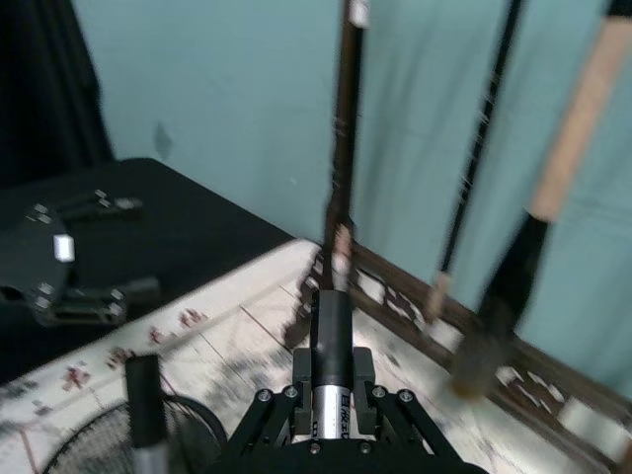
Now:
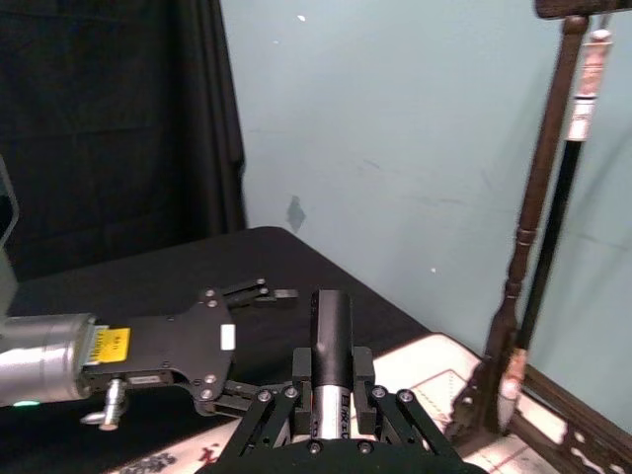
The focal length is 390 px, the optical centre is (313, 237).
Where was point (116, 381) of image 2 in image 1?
out of view
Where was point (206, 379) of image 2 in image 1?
[41, 289]
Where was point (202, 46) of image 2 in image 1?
out of view
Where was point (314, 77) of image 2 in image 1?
out of view
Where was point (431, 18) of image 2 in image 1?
out of view
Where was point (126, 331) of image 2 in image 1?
out of view
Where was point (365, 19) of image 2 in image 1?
out of view
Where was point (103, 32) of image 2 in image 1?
out of view
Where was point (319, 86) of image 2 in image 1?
out of view
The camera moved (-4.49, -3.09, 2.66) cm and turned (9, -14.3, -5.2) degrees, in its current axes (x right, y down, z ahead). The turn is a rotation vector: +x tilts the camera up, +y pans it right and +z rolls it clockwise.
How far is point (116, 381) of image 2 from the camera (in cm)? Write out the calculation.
In image 1: out of view, so can't triangulate
Depth by eye: about 25.2 cm
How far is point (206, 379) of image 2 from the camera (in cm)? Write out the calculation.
In image 1: (41, 289)
Lens distortion: small
Without the rotation = (41, 289) rotated by (-9, 14.3, 5.2) degrees = (156, 324)
Parallax in y = 324 - 379 = -55 px
Pixels from centre = 324 - 237 = 87 px
Depth = (focal length * move down - pixels from centre * move ahead) / parallax = (390 * (-3.09) - 87 * 2.66) / (-55) = (-1205.1 - 231.42) / (-55) = -1436.52 / (-55) = 26.1 cm
